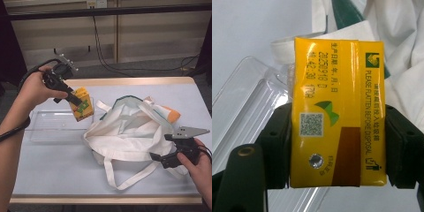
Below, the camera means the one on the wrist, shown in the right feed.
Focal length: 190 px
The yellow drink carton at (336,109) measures 4.1 centimeters across.
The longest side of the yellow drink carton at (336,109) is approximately 6.4 centimeters.
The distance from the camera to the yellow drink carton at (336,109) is 8.4 centimeters.
